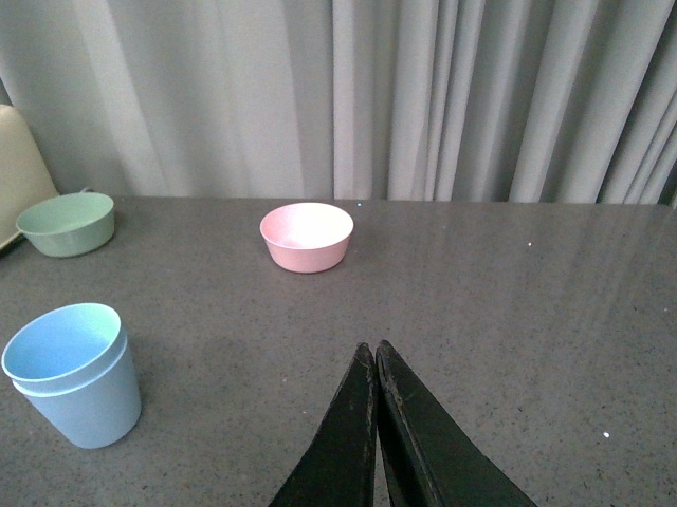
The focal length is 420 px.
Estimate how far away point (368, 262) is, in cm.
55.7
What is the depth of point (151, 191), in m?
0.729
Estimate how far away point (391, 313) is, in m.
0.472
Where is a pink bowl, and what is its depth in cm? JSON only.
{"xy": [307, 235], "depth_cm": 60.2}
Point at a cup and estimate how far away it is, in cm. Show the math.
Pixel: (67, 361)
Endpoints: (43, 315), (123, 436)
Span in the image = √((123 - 43)² + (436 - 315)²) = 145 px
Actual span ≈ 11.4 cm
Distance from the camera = focal length × actual span / span in the image = 420 × 11.4 / 145 = 33.0 cm
